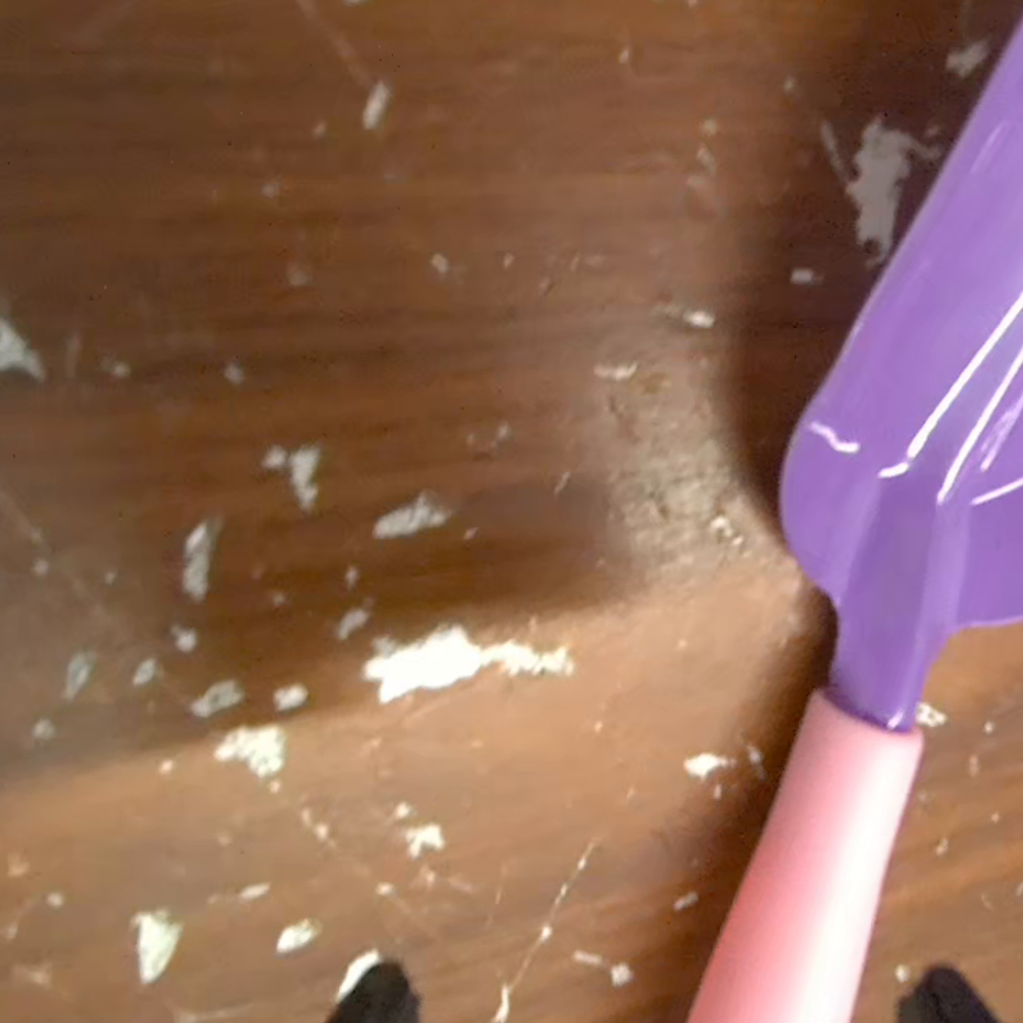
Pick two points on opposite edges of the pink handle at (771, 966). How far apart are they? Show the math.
Real span ≈ 2.1 cm
Edges: (716, 950), (857, 991)
Span in pixels = √((857 - 716)² + (991 - 950)²) = 147 px
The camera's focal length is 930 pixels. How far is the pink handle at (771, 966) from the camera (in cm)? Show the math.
Depth = focal length · real span / span in pixels = 930 · 2.1 / 147 = 13.3 cm
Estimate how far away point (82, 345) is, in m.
0.10
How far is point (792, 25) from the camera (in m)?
0.11
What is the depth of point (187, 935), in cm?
12.8
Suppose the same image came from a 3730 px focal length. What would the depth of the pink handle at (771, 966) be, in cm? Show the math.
Depth = focal length · real span / span in pixels = 3730 · 2.1 / 147 = 53.3 cm
